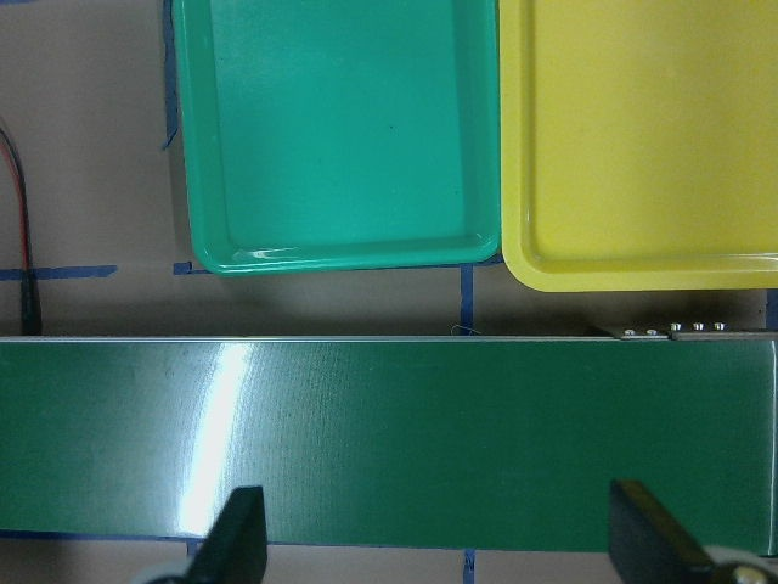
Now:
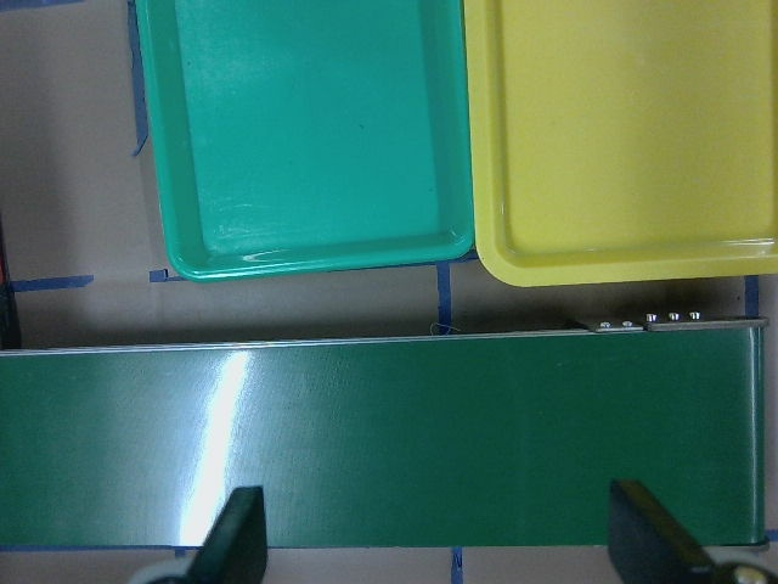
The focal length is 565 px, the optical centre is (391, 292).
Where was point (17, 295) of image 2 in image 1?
[40, 282]
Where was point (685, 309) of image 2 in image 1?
[709, 320]
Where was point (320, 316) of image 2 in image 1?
[341, 314]
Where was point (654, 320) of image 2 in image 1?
[678, 329]
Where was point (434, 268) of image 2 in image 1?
[458, 270]
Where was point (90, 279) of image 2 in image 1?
[113, 269]
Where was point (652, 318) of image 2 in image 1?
[676, 327]
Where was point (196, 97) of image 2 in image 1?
[227, 93]
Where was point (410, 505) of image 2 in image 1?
[428, 505]
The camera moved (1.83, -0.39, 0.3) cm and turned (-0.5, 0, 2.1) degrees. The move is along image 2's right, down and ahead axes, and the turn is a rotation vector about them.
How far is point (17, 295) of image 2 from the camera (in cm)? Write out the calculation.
Match in image 1: (40, 282)
Lens distortion: small
With the camera's turn undone = (40, 282) rotated by (0.5, 0, -2.1) degrees = (40, 290)
Shift in x = 40 - 17 = 23 px
Pixels from centre = 40 - 391 = -351 px
Depth = (focal length * move right - pixels from centre * move ahead) / shift = (565 * 1.83 - (-351) * 0.3) / 23 = (1033.95 - (-105.3)) / 23 = 1139.25 / 23 = 49.5 cm
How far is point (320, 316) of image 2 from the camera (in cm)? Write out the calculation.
Match in image 1: (341, 314)
Lens distortion: small
With the camera's turn undone = (341, 314) rotated by (0.5, 0, -2.1) degrees = (342, 311)
Shift in x = 342 - 320 = 22 px
Pixels from centre = 342 - 391 = -49 px
Depth = (focal length * move right - pixels from centre * move ahead) / shift = (565 * 1.83 - (-49) * 0.3) / 22 = (1033.95 - (-14.7)) / 22 = 1048.65 / 22 = 47.7 cm
